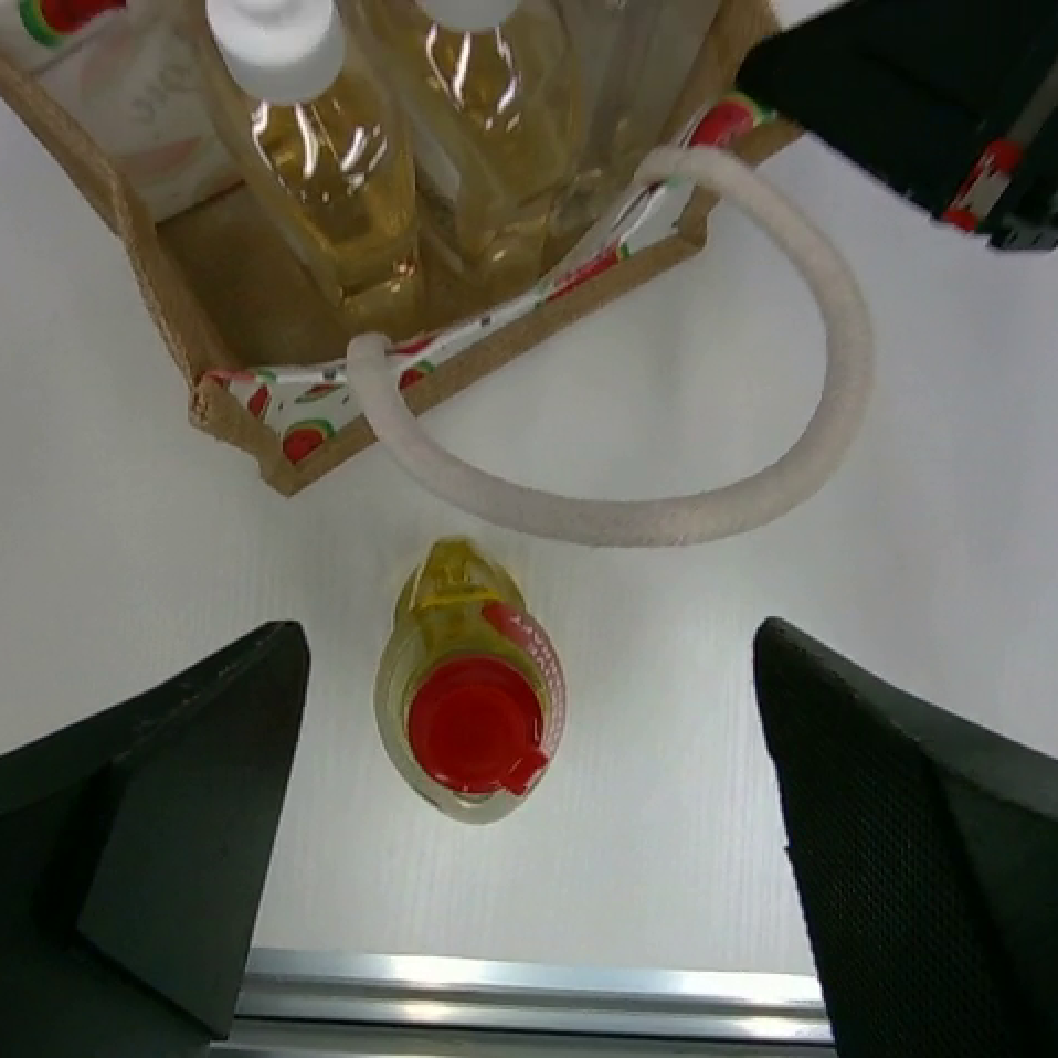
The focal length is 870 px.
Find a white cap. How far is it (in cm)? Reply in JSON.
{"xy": [281, 45], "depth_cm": 20.5}
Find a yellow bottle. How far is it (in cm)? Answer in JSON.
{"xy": [308, 120], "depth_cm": 22.7}
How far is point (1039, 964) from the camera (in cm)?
6.9
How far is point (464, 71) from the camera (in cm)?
23.3
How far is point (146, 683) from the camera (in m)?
0.368
